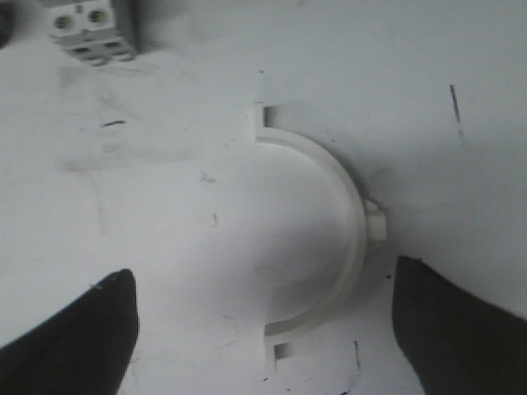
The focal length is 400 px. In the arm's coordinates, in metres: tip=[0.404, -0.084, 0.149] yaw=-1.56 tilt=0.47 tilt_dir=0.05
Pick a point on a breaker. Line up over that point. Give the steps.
Breaker: at (94, 30)
Where the gripper would land: (273, 265)
Gap right in the picture: about -0.091 m
Gap up in the picture: about 0.127 m
Picture right, in the arm's axes = (cos(yaw), sin(yaw)) = (cos(-1.56), sin(-1.56)) = (0.011, -1.000)
Picture up, in the arm's axes = (-sin(yaw), cos(yaw)) = (1.000, 0.011)
Move = gap right * picture right + gap up * picture up = -0.091 * (0.011, -1.000) + 0.127 * (1.000, 0.011) = (0.126, 0.092) m
Target = tip + move = (0.404, -0.084) + (0.126, 0.092) = (0.530, 0.008) m
Distance to move = sqrt(0.126^2 + 0.092^2) = 0.156 m
Lined up before the move (within 0.02 m)? 0.156 >= 0.02, so no
